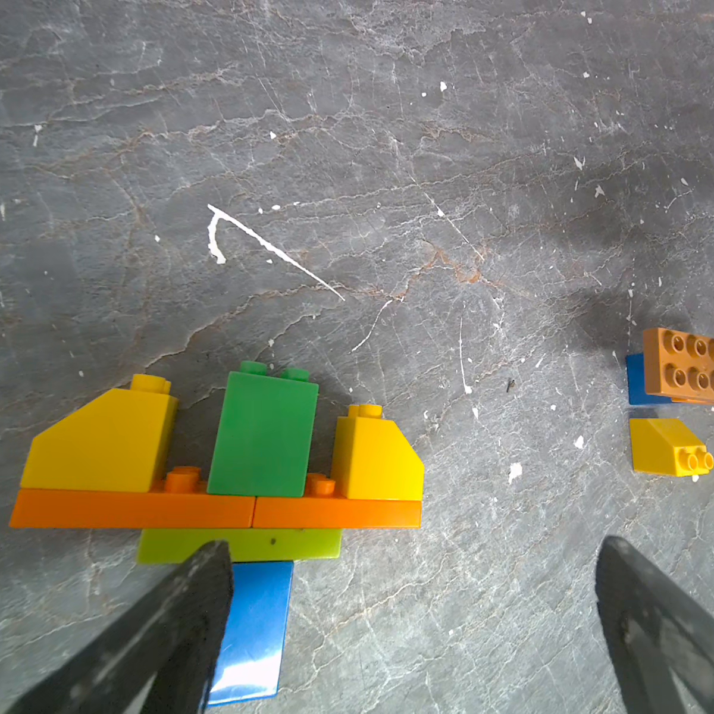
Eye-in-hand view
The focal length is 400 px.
Query: Gripper's leading side when heading for the yellow brick at pixel (x=103, y=450), camera view: left or right?
Result: left
Query: After rotating the photo 90 degrees counterclockwise, is the green brick at pixel (x=262, y=450) lower or higher than the yellow brick at pixel (x=103, y=450)?
Result: higher
